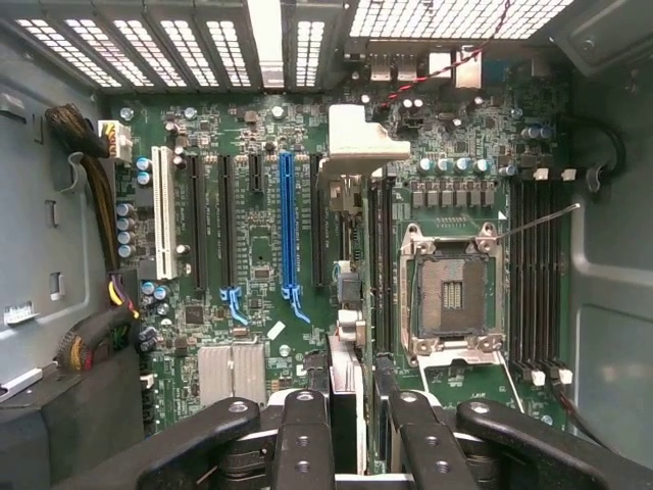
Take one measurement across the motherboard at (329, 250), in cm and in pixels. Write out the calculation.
Actual size ≈ 31.4 cm
Edges: (120, 253), (565, 247)
Size in the image = √((565 − 120)² + (253 − 247)²) = 445 px
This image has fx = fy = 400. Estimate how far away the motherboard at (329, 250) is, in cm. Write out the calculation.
Distance from the camera = focal length × actual size ÷ size in the image = 400 × 31.4 ÷ 445 = 28.2 cm
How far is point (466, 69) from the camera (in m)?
0.254
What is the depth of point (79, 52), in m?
0.203
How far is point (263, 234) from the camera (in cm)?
27.7
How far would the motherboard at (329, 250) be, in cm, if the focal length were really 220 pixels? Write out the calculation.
Distance from the camera = focal length × actual size ÷ size in the image = 220 × 31.4 ÷ 445 = 15.5 cm
